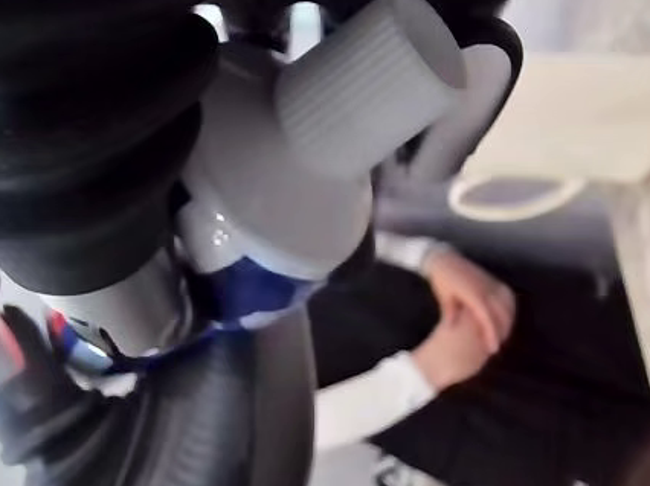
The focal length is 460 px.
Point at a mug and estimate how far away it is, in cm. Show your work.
Position in the image: (586, 119)
Edge pixels: (564, 54), (564, 203)
Size in pixels = 203 - 54 = 149 px
Actual size ≈ 9.1 cm
Depth = focal length · actual size / size in pixels = 460 · 9.1 / 149 = 28.1 cm
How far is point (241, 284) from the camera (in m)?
0.093
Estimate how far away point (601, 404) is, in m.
0.600
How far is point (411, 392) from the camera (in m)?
0.626
